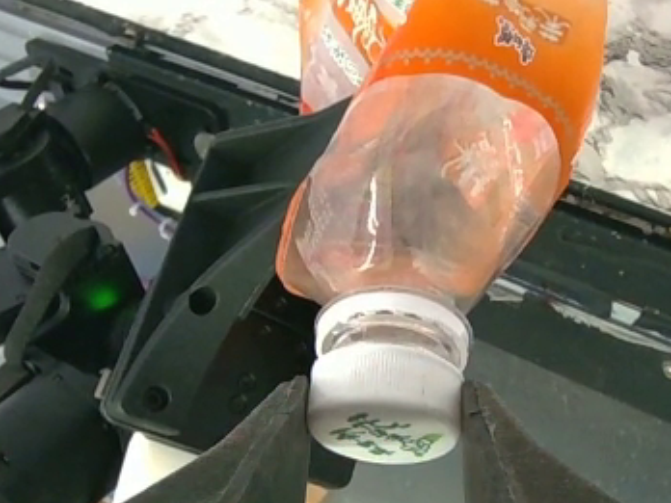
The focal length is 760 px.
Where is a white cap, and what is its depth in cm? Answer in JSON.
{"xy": [382, 397], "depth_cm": 13.4}
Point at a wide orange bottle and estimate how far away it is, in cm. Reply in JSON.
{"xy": [463, 22], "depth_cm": 14.7}
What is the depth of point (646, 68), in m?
0.331
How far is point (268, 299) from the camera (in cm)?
26.3
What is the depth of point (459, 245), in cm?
15.7
